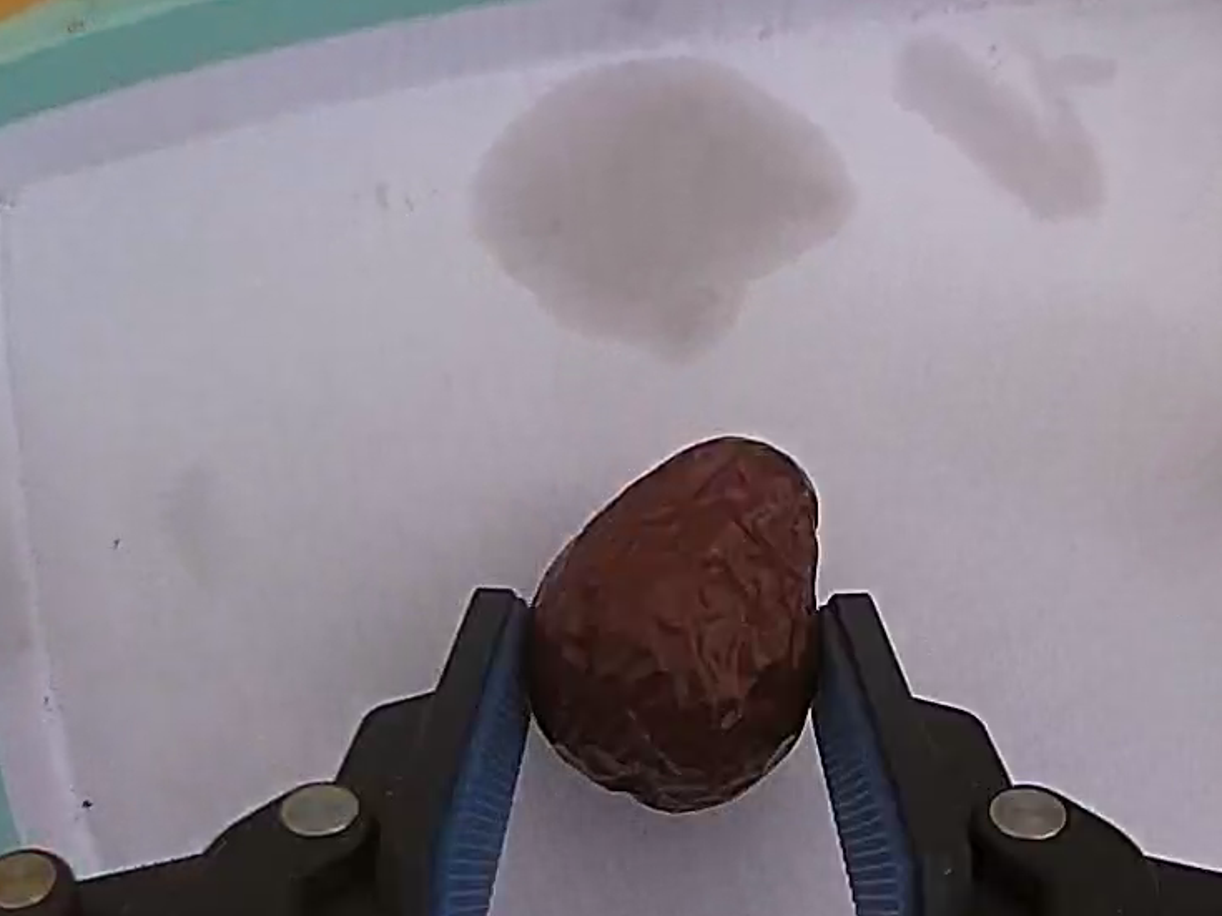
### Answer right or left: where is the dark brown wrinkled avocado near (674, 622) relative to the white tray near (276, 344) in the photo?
Right.

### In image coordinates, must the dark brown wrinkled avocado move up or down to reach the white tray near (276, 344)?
Up.

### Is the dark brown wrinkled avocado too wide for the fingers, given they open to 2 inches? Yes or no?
No.

